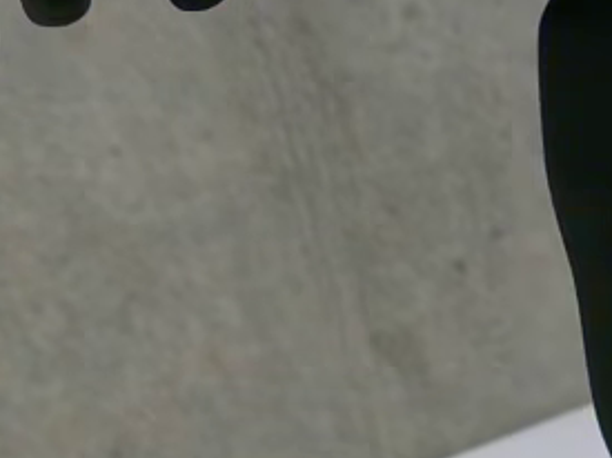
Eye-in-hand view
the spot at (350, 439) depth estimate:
0.701 m
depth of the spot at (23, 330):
0.625 m
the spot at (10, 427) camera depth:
0.625 m
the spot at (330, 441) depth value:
0.696 m
